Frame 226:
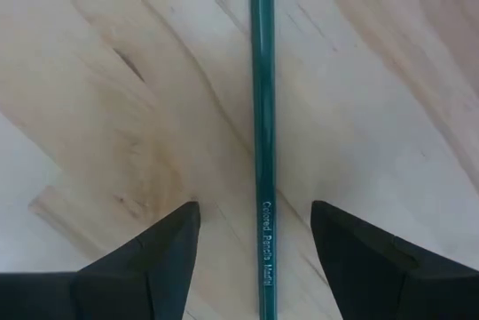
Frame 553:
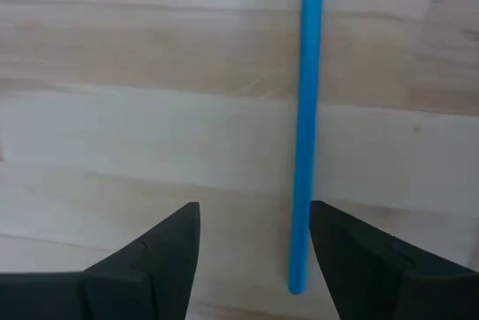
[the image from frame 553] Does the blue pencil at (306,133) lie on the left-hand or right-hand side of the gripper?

right

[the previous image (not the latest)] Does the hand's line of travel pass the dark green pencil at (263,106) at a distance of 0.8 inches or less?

no

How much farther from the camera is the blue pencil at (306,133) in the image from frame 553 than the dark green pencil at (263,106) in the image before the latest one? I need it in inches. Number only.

1.0

